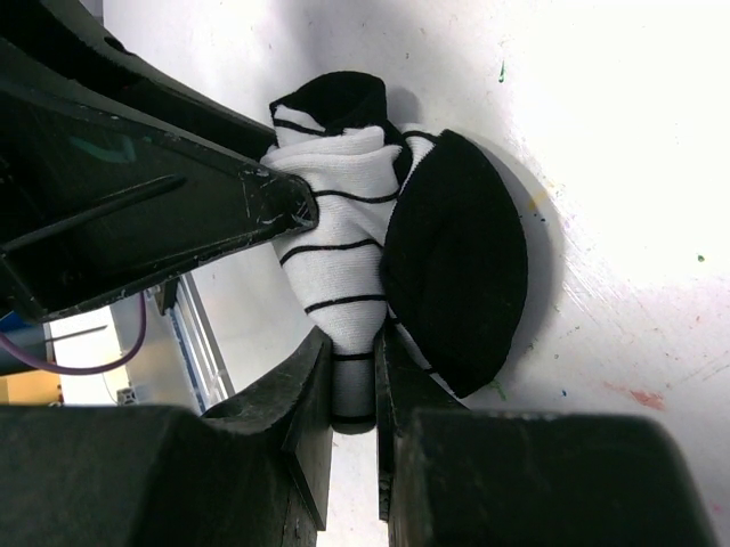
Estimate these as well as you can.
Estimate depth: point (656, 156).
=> approximately 0.082 m
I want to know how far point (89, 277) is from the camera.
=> approximately 0.131 m
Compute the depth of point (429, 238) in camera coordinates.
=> approximately 0.117 m
